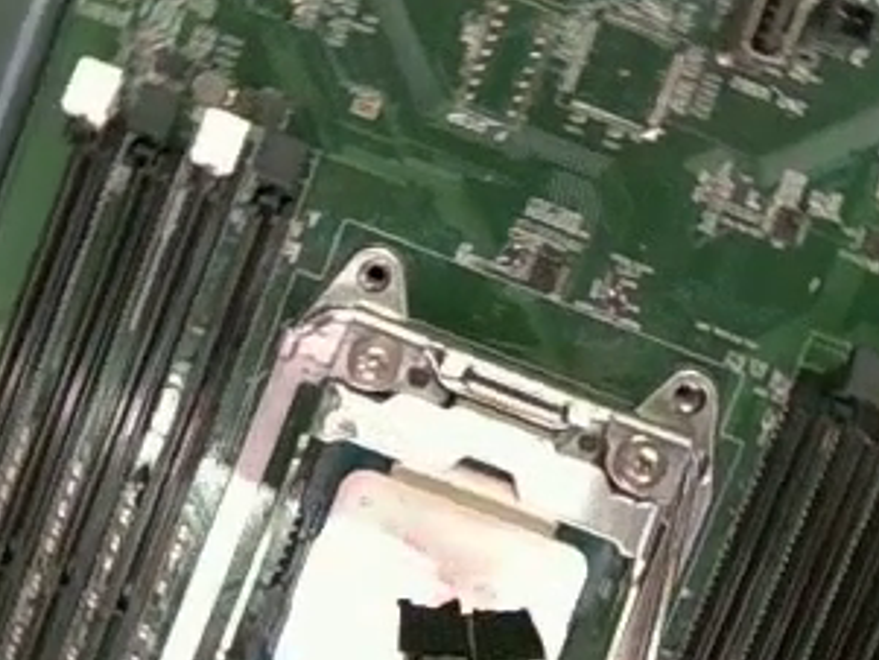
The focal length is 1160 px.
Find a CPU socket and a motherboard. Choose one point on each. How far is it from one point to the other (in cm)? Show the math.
CPU socket: pixel (477, 404), depth ≈ 18.9 cm
Motherboard: pixel (638, 86), depth ≈ 19.1 cm
Gap in the image plane ≈ 5.9 cm
Depth gap = 19.1 - 18.9 = 0.2 cm
Straight-line distance = sqrt(gap in the image plane^2 + depth gap^2) = sqrt(5.9^2 + 0.2^2) = 5.9 cm
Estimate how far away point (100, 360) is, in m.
0.19
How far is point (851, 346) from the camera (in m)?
0.19
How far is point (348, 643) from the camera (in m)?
0.19
